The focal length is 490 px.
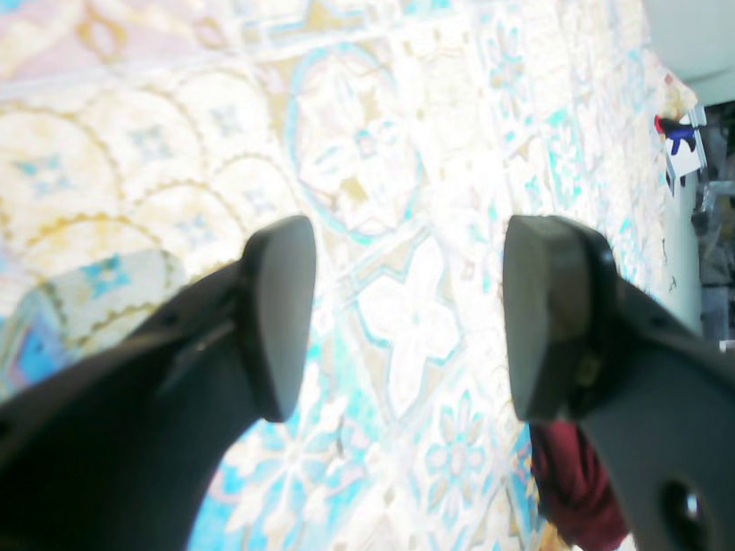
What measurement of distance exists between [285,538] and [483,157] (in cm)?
23.3

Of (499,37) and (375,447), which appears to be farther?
(499,37)

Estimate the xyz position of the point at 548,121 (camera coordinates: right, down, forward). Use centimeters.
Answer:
(15.1, -12.8, 38.8)

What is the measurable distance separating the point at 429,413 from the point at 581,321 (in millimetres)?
182

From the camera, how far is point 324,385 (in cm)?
19.8

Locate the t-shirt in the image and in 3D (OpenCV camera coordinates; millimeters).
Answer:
[573,487], at (144, 148, 321)

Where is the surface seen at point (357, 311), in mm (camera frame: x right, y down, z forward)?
(-4, 16, 213)

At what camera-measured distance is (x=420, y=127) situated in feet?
0.828

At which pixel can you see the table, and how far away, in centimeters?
(382, 128), 22.9 centimeters

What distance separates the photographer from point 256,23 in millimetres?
179

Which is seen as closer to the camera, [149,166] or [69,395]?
[69,395]

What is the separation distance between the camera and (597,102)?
0.493 metres

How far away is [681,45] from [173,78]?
2.824 feet

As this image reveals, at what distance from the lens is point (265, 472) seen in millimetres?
176

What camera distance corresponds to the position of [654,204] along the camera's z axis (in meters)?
0.684

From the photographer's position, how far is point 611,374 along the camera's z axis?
3.15 inches

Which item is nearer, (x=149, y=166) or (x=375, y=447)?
(x=149, y=166)

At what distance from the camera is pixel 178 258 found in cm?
15.5

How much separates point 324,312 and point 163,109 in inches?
3.55
